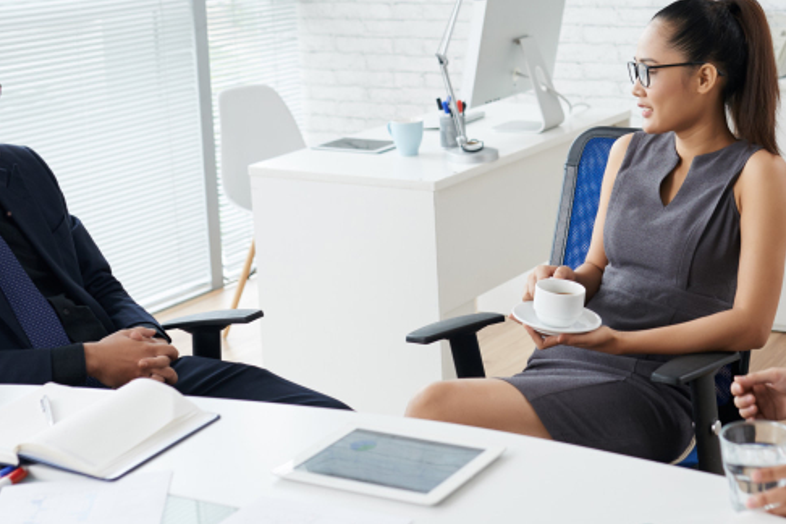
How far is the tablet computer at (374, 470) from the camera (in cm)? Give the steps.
Edge pixels: (275, 472), (502, 449)
Real size ≈ 28.6 cm
Size in pixels = sqrt((502 - 275)^2 + (472 - 449)^2) = 228 px
Focal length ≈ 1290 px
Distance from the camera = focal length * real size / size in pixels = 1290 * 28.6 / 228 = 161.8 cm
